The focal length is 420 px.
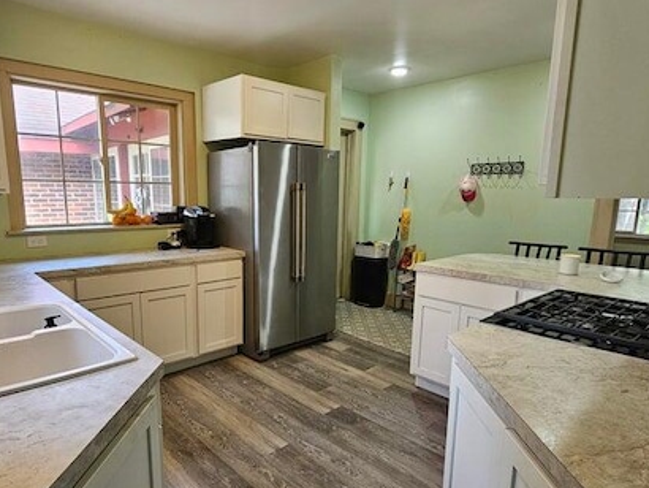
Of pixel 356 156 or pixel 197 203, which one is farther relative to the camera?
pixel 356 156

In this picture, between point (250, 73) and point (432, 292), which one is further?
point (250, 73)

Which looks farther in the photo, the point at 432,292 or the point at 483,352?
the point at 432,292

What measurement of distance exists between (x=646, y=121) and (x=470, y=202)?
4023 millimetres

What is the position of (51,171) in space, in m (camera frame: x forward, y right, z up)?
(2.89, -1.96, 0.51)

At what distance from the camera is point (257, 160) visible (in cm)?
313

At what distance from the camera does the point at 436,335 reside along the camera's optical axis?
111 inches

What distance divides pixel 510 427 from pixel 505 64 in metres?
4.00

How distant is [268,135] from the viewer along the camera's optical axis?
3492 millimetres

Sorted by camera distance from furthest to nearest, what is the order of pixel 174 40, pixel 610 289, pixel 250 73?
pixel 250 73 → pixel 174 40 → pixel 610 289

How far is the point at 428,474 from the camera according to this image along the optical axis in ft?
6.70

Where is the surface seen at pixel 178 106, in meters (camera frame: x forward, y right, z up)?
(3.49, -1.24, 1.13)

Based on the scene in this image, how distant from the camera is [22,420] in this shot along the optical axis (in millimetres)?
789

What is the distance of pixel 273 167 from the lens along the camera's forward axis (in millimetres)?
3236

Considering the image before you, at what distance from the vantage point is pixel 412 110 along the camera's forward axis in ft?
16.2

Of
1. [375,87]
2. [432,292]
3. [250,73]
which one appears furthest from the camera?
[375,87]

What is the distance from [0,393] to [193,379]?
7.17 feet

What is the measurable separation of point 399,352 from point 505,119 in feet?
8.08

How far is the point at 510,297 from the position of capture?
2.43 m

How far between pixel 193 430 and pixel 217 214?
1815 millimetres

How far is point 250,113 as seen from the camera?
334cm

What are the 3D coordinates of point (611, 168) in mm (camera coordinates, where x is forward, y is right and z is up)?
(726, 453, 117)

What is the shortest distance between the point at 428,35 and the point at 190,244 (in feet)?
8.03
